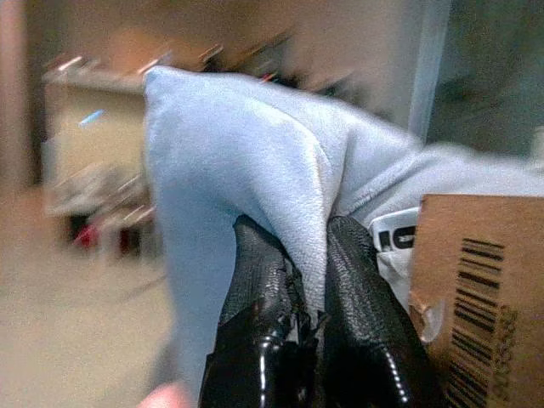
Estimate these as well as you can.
Operator: depth check: the spot at (283, 257) beyond the fabric near (221, 161)? Answer 'NOT_FOUND' if you can't see it.
Robot: Nope.
